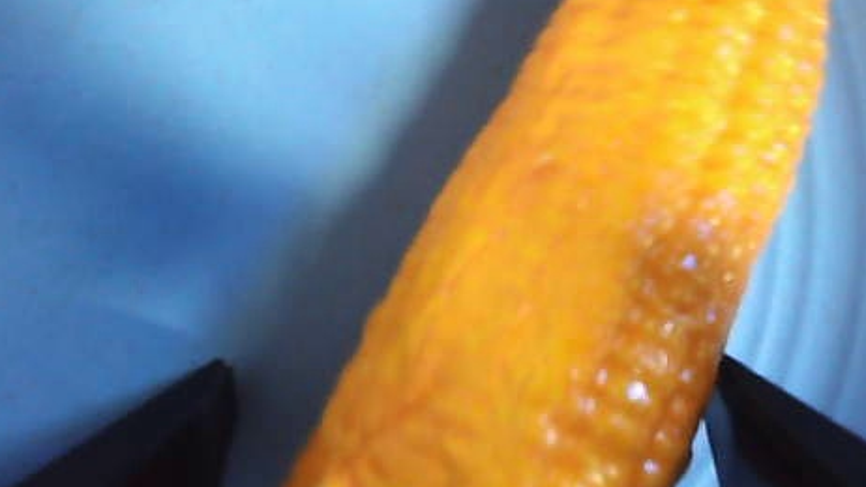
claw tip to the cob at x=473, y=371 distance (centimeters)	2
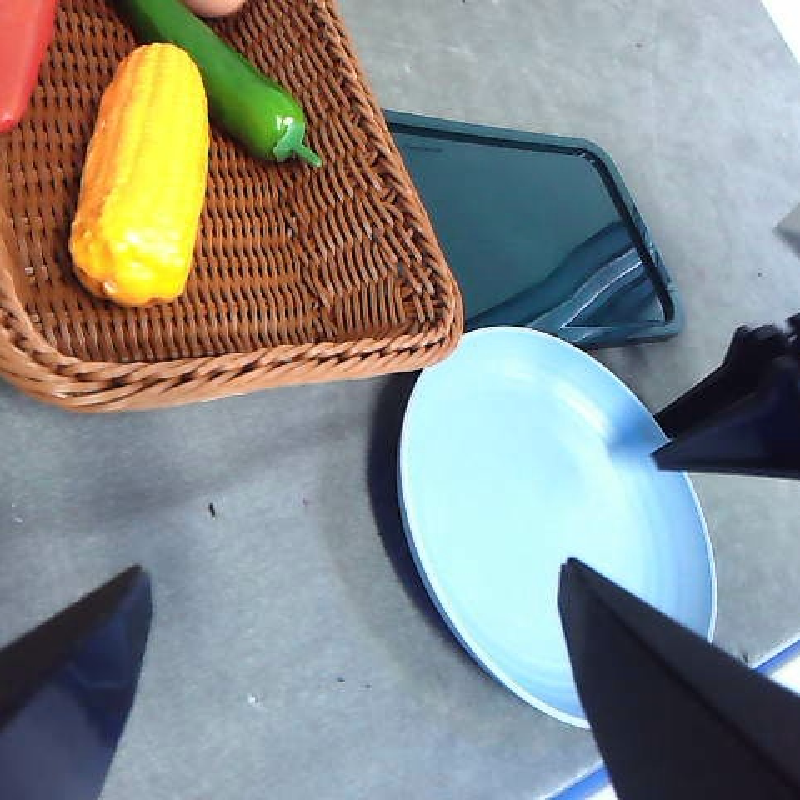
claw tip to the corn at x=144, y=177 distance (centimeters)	21
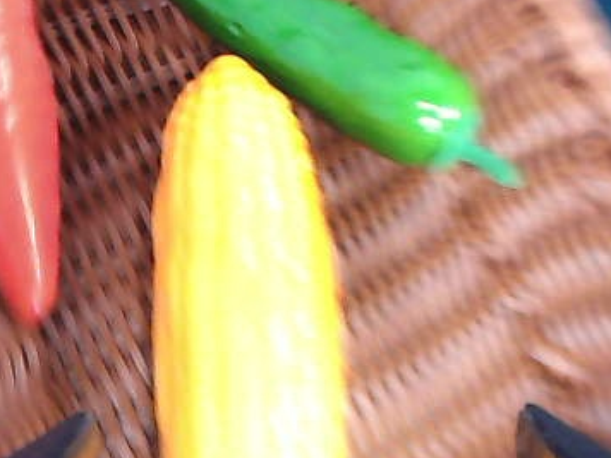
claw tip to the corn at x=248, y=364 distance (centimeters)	6
